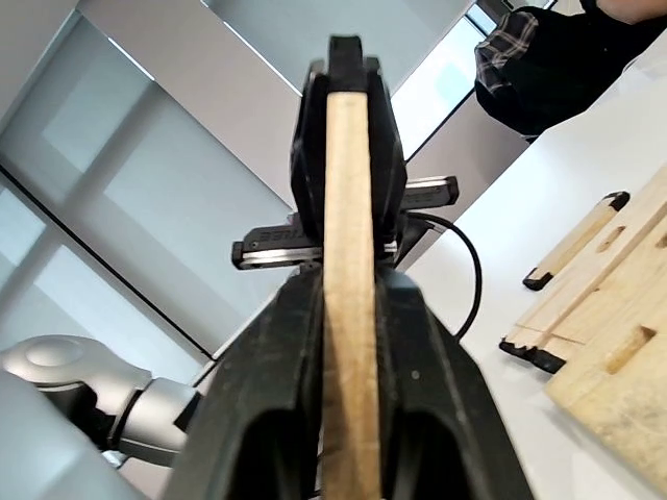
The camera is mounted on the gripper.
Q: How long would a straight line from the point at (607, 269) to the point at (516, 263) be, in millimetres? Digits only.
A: 165
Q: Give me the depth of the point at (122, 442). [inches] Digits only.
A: 10.8
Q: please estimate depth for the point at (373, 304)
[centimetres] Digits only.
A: 7.4
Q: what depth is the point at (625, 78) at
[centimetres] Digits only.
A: 62.1
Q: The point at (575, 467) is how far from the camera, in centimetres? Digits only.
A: 18.6
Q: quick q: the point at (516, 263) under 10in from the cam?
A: No
